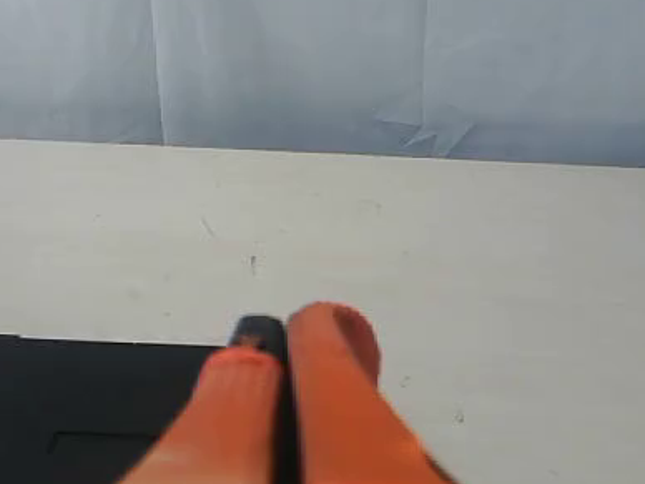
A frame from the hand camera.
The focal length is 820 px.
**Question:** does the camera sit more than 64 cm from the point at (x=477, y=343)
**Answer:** No

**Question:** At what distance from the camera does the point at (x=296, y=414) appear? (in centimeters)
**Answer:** 9.5 cm

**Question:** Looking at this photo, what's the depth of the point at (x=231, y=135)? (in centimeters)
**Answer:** 76.8 cm

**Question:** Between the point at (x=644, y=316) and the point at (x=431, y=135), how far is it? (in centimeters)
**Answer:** 29.9 cm

